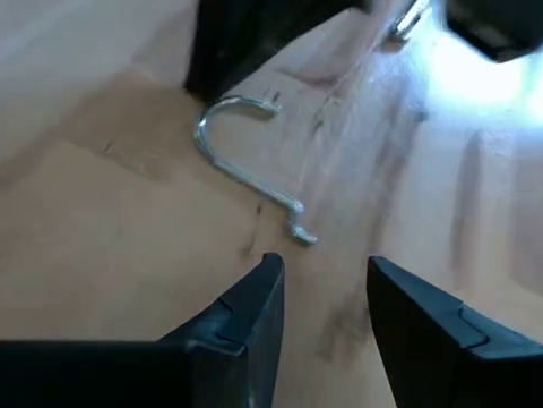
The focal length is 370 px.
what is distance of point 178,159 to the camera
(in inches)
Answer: 5.6 inches
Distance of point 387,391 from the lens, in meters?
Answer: 0.111 meters
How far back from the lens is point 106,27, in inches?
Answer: 6.9 inches
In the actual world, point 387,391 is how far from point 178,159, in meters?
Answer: 0.109 meters
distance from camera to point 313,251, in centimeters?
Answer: 13.2 centimeters
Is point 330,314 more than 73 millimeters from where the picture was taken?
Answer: yes
